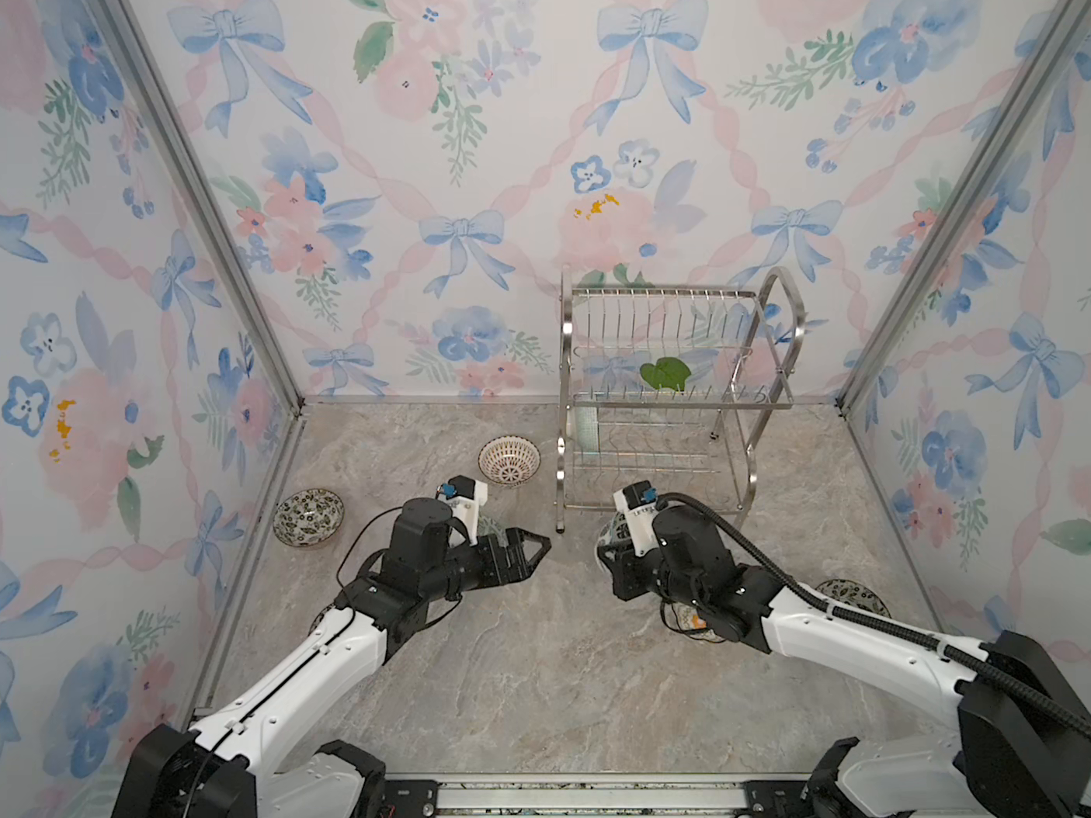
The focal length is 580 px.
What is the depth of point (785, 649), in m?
0.585
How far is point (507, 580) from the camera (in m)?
0.715
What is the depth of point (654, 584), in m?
0.720
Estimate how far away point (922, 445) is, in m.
1.044
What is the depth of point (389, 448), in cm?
115.1
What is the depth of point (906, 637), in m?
0.497
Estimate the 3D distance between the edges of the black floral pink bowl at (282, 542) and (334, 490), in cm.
12.2
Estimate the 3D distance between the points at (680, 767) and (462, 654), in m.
0.348
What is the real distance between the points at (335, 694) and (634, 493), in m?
0.412
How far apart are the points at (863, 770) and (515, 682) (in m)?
0.454
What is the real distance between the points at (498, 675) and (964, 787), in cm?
56.7
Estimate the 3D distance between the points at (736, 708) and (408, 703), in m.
0.477
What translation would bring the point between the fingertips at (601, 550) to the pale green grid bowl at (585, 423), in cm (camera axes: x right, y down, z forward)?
-0.9, -19.8, 18.4
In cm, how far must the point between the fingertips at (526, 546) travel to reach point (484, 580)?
10.5
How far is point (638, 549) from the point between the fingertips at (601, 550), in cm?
11.0
